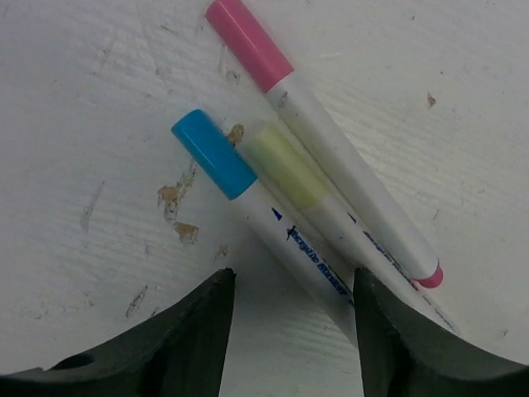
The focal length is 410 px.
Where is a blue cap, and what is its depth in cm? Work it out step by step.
Pixel: (195, 130)
Edges: (184, 117), (245, 189)
Apparent size = √((245 − 184)² + (189 − 117)²) = 94 px
Real size ≈ 3.0 cm
Depth = focal length × real size ÷ apparent size = 410 × 3.0 ÷ 94 = 13.1 cm
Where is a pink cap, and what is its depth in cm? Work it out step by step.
Pixel: (233, 20)
Edges: (233, 51), (263, 28)
Apparent size = √((263 − 233)² + (51 − 28)²) = 38 px
Real size ≈ 1.2 cm
Depth = focal length × real size ÷ apparent size = 410 × 1.2 ÷ 38 = 12.9 cm
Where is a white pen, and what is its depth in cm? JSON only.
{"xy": [267, 149], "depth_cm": 14.0}
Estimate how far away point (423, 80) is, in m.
0.144
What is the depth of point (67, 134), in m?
0.133
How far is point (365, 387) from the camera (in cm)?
12.0
